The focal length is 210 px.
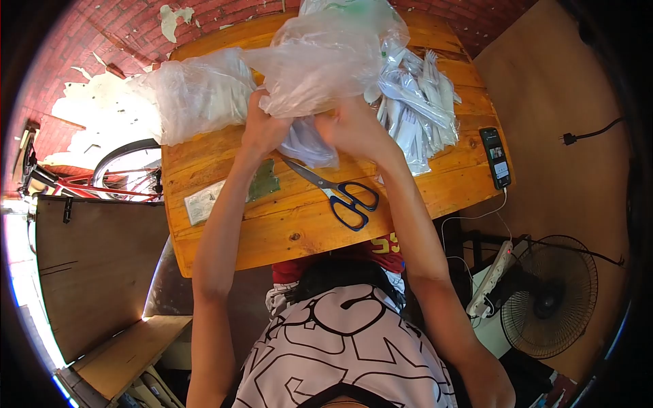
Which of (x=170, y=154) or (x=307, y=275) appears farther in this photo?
(x=307, y=275)

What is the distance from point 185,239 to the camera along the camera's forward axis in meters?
0.343

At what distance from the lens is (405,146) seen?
347mm

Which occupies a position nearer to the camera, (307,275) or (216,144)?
(216,144)

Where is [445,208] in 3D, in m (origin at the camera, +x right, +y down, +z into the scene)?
(0.252, 0.008, 0.382)

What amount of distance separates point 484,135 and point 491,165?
7.7 centimetres

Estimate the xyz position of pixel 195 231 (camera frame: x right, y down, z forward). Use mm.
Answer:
(-247, 52, 347)

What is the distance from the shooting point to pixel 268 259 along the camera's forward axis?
356mm

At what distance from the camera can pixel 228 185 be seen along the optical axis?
0.283 m

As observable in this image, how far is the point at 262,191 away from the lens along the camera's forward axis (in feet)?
1.163

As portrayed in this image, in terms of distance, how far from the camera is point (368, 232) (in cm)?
36.9

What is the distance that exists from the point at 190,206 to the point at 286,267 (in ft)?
0.826

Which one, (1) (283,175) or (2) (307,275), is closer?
(1) (283,175)

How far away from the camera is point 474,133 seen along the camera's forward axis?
0.397 meters

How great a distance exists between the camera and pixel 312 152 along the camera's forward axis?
0.313 m

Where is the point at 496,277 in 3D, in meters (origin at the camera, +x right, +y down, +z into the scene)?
(0.590, 0.250, 0.502)

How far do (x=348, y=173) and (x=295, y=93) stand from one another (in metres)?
0.216

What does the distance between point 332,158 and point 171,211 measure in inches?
13.04

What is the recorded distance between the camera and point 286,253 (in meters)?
0.357

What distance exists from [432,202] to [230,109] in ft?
1.400

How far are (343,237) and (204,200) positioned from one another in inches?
10.29
